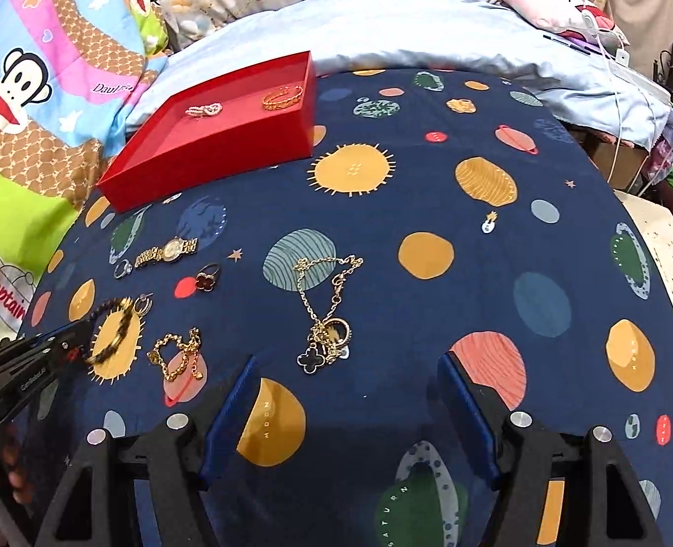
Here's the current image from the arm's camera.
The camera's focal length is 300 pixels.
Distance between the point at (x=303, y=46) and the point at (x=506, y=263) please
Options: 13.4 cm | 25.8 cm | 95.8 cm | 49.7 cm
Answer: 49.7 cm
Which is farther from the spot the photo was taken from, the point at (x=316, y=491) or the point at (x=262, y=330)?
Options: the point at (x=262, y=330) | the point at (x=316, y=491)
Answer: the point at (x=262, y=330)
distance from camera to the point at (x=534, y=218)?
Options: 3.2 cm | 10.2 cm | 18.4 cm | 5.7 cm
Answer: 18.4 cm
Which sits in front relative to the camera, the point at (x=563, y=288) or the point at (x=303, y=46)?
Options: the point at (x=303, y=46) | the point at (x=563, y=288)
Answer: the point at (x=563, y=288)
